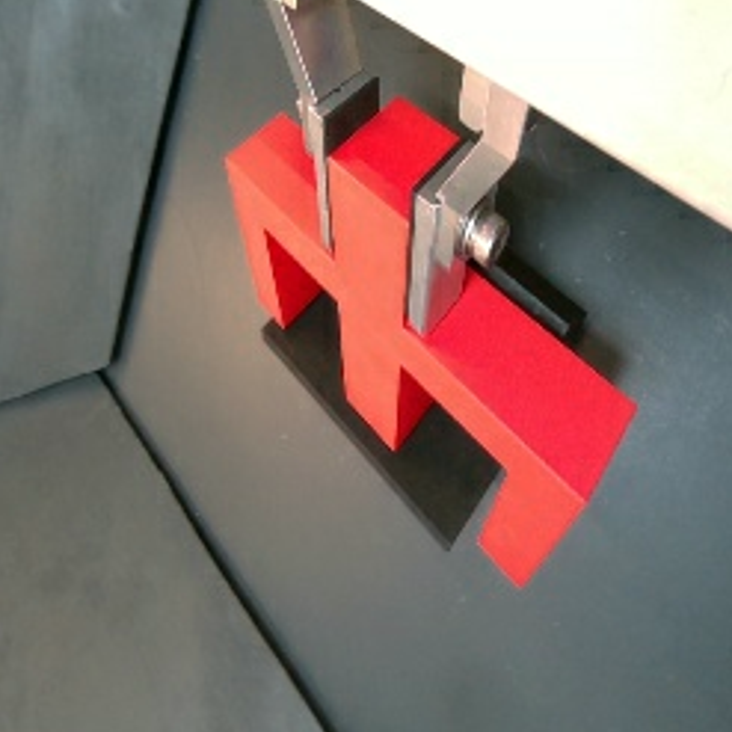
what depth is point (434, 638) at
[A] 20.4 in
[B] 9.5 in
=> [B]
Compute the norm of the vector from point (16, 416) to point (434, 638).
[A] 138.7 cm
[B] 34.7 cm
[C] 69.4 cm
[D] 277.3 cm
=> [B]
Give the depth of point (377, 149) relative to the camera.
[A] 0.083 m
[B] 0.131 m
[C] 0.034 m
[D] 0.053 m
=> [B]
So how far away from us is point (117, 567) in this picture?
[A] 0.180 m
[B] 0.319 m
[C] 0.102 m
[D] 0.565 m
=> [B]
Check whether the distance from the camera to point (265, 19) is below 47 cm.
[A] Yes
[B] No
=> [A]
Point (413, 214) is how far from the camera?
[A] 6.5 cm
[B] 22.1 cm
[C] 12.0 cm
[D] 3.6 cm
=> [C]
